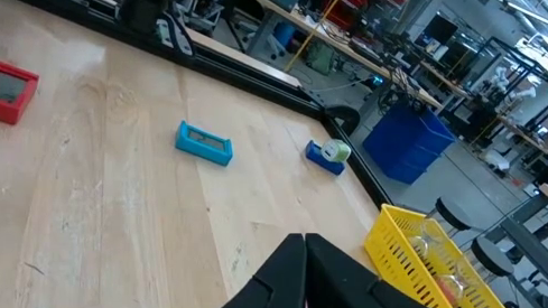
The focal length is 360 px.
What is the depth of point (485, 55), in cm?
443.6
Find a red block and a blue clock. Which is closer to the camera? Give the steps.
Red block: at (2, 105), depth ≈ 28.0 cm
Blue clock: at (196, 142), depth ≈ 39.0 cm
Compare the depths: 28.0 < 39.0
Closer: red block
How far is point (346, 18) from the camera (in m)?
3.03
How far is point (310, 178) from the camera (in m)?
0.51
